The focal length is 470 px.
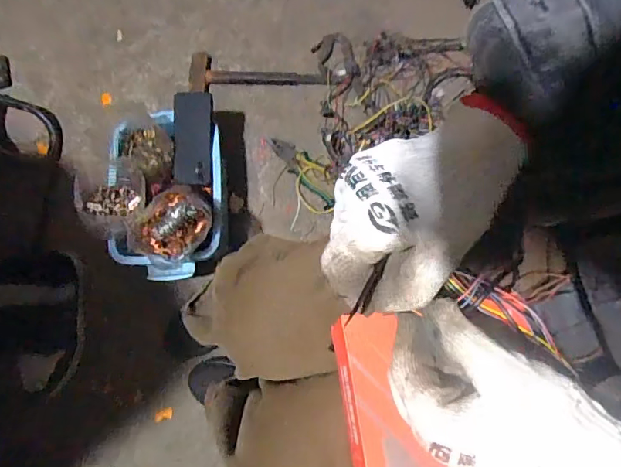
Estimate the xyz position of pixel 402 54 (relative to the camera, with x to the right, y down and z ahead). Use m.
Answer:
(0.186, -0.363, 0.946)

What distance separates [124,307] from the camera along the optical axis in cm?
86.6

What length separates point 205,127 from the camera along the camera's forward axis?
79.7cm

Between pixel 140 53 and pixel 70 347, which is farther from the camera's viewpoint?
pixel 140 53

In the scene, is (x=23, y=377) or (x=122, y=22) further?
(x=122, y=22)

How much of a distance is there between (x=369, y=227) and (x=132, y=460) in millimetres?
825

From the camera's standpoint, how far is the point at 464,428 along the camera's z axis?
0.25m

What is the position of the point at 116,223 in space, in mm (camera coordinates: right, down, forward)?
(-312, -17, 750)

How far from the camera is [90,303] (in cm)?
84.8

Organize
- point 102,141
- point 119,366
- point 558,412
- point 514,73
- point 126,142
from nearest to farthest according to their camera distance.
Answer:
point 558,412, point 514,73, point 126,142, point 119,366, point 102,141

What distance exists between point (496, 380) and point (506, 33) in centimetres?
19.8

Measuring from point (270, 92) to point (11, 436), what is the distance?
79.9cm

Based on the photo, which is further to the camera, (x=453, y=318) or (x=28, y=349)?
(x=28, y=349)

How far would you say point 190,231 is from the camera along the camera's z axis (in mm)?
700

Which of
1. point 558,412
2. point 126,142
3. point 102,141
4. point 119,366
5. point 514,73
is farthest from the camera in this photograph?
point 102,141

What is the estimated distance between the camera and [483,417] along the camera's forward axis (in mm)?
246

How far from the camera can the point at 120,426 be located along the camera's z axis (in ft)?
2.86

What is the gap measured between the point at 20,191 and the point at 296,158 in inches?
21.14

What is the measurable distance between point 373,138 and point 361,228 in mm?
677

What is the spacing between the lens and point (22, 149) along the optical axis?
929mm

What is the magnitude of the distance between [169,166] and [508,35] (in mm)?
658

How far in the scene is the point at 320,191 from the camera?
0.92 metres

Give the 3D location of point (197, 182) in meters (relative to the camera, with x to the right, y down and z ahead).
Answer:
(-0.196, -0.088, 0.810)
